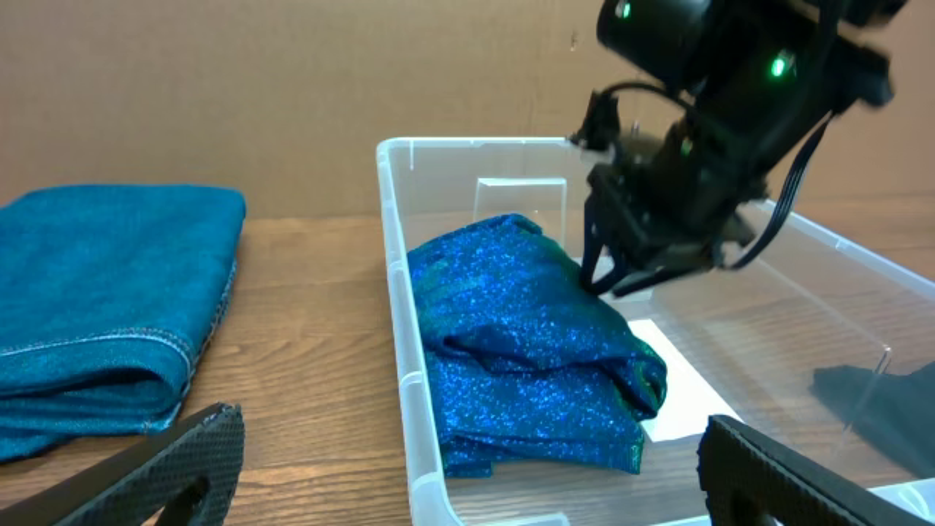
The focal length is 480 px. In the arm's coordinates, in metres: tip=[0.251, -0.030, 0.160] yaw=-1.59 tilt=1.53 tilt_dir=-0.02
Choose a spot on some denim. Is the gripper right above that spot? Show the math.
Denim: pixel (119, 253)
Where the gripper would land: below the image
Gap right in the image ≈ -0.280 m
Gap up in the image ≈ 0.271 m
Image right, in the arm's axes = (cos(yaw), sin(yaw)) = (cos(-1.59), sin(-1.59)) = (-0.019, -1.000)
Image up, in the arm's axes = (-sin(yaw), cos(yaw)) = (1.000, -0.019)
Move = gap right × image right + gap up × image up = -0.280 × (-0.019, -1.000) + 0.271 × (1.000, -0.019) = (0.276, 0.275) m
Goal = tip + move = (0.251, -0.030) + (0.276, 0.275) = (0.527, 0.245) m
Length of the move = √(0.276² + 0.275²) = 0.390 m
Lined up (within 0.02 m)? 0.390 ≥ 0.02, so no
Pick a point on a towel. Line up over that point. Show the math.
Towel: pixel (547, 379)
Where the gripper would land: below the image
Gap right in the image ≈ 0.054 m
Gap up in the image ≈ 0.151 m
Image right, in the arm's axes = (cos(yaw), sin(yaw)) = (cos(-1.59), sin(-1.59)) = (-0.019, -1.000)
Image up, in the arm's axes = (-sin(yaw), cos(yaw)) = (1.000, -0.019)
Move = gap right × image right + gap up × image up = 0.054 × (-0.019, -1.000) + 0.151 × (1.000, -0.019) = (0.150, -0.057) m
Goal = tip + move = (0.251, -0.030) + (0.150, -0.057) = (0.401, -0.087) m
Length of the move = √(0.150² + (-0.057)²) = 0.160 m
Lined up before the move (within 0.02 m)? 0.160 ≥ 0.02, so no
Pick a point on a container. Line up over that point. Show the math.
Container: pixel (823, 307)
Where the gripper would land: below the image
Gap right in the image ≈ 0.235 m
Gap up in the image ≈ 0.189 m
Image right, in the arm's axes = (cos(yaw), sin(yaw)) = (cos(-1.59), sin(-1.59)) = (-0.019, -1.000)
Image up, in the arm's axes = (-sin(yaw), cos(yaw)) = (1.000, -0.019)
Move = gap right × image right + gap up × image up = 0.235 × (-0.019, -1.000) + 0.189 × (1.000, -0.019) = (0.185, -0.239) m
Goal = tip + move = (0.251, -0.030) + (0.185, -0.239) = (0.436, -0.269) m
Length of the move = √(0.185² + (-0.239)²) = 0.302 m
Lined up before the move (within 0.02 m)? 0.302 ≥ 0.02, so no
